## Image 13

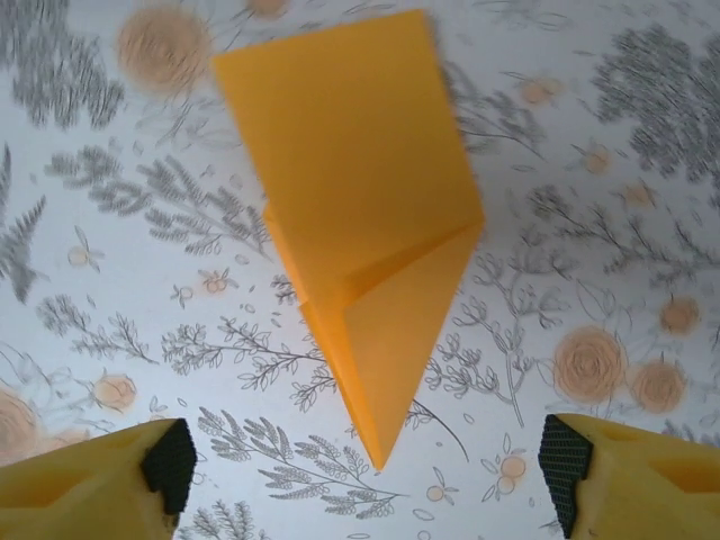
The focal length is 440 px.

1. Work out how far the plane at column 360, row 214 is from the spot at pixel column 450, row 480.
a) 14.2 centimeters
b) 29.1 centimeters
a)
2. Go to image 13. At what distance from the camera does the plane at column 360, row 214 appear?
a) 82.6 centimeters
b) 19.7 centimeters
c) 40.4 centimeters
b)
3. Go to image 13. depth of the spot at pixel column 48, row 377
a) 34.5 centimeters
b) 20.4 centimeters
b)
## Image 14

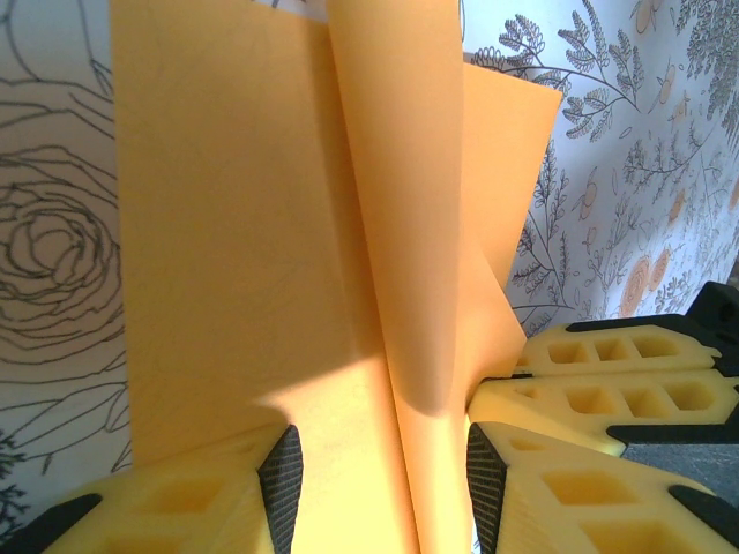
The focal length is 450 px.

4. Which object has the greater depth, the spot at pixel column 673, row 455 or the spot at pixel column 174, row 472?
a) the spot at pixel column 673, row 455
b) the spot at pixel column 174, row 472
a)
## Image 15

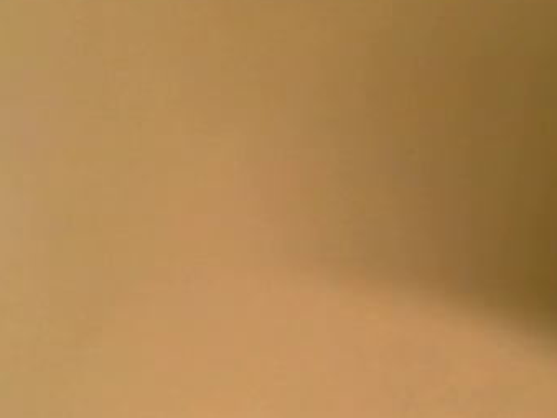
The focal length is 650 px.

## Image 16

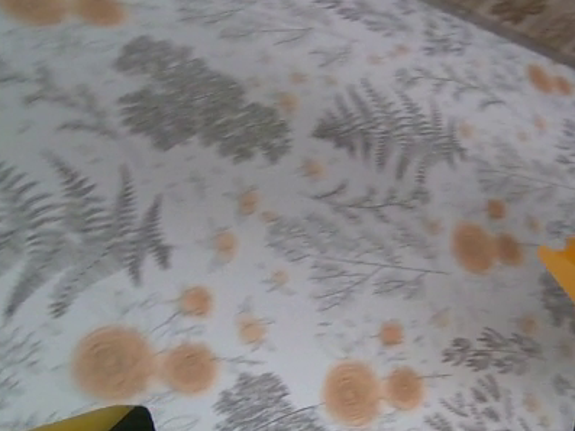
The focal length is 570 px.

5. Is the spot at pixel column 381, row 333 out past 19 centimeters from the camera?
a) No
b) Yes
b)
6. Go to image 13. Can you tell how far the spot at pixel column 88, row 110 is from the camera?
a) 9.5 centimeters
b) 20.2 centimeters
b)
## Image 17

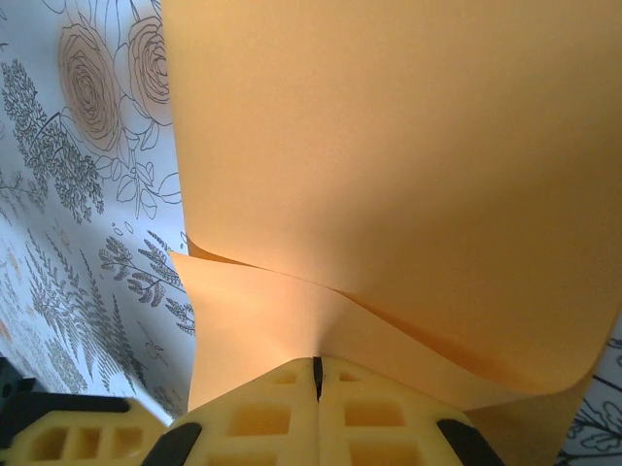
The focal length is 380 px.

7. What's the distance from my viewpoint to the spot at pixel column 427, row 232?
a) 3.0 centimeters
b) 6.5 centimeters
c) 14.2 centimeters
b)
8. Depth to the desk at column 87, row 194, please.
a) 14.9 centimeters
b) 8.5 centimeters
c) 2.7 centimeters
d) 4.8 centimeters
a)
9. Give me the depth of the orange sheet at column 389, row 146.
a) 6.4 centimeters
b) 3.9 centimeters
a)
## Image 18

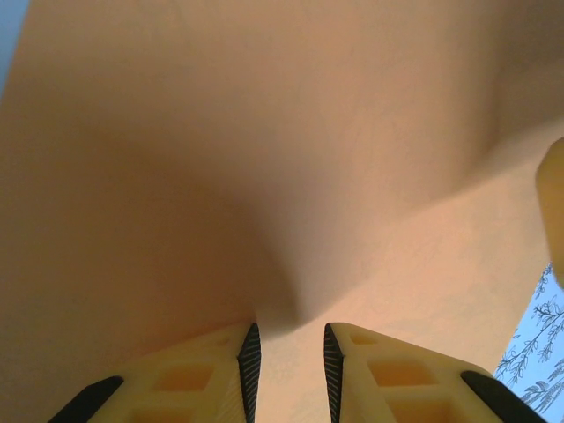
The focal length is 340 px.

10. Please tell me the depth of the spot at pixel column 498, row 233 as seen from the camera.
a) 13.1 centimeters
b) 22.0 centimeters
a)
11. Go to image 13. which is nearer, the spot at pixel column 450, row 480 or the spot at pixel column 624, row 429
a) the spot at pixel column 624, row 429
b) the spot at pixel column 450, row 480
a)
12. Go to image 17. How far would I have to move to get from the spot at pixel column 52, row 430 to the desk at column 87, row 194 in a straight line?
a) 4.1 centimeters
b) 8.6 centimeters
b)
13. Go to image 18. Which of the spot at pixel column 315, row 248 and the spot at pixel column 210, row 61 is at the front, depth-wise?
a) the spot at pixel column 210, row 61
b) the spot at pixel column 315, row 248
a)
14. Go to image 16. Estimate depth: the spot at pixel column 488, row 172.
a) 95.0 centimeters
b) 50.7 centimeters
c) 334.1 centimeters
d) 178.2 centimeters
b)
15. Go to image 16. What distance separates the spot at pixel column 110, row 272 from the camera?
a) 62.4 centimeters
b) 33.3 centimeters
b)
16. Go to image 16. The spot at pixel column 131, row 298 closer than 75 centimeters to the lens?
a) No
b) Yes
b)
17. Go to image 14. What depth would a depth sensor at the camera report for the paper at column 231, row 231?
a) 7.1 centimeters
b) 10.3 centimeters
a)
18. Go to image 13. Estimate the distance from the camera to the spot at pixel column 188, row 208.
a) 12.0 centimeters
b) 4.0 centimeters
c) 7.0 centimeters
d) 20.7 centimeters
d)
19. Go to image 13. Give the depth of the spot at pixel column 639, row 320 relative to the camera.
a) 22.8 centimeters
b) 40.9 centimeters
a)
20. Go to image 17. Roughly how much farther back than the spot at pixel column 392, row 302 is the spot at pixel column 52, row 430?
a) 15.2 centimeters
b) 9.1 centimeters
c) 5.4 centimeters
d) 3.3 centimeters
c)
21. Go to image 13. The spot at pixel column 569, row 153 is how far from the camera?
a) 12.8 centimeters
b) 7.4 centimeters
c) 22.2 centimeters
c)
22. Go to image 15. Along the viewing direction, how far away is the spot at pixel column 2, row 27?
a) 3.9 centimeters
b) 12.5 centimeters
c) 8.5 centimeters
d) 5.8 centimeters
b)
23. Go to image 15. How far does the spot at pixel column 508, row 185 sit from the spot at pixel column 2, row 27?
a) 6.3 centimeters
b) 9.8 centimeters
b)
